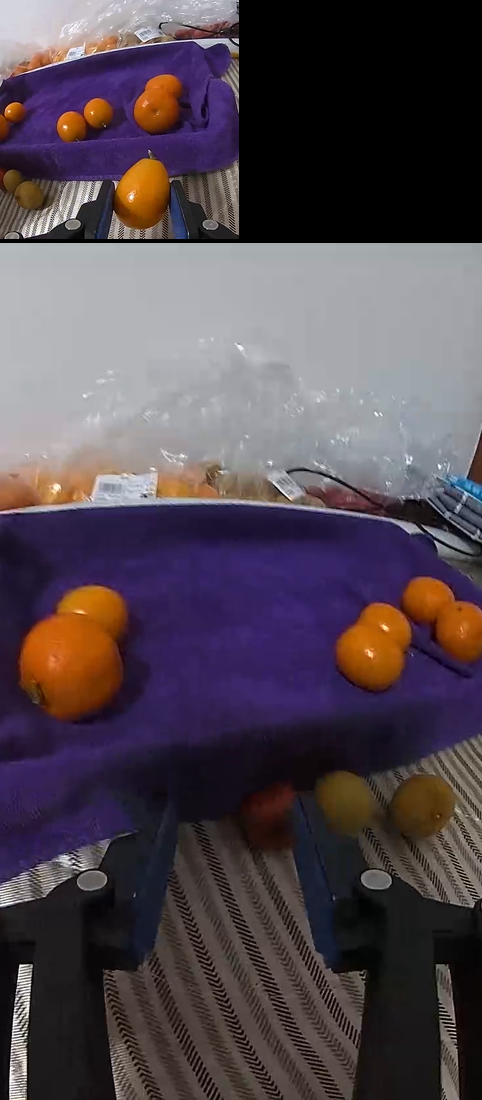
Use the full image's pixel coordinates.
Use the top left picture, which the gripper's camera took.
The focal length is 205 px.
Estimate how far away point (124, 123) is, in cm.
21.7
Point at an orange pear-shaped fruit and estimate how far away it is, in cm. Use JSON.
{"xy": [142, 193], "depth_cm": 10.1}
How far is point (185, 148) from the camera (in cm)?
14.1
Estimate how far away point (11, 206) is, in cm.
16.8
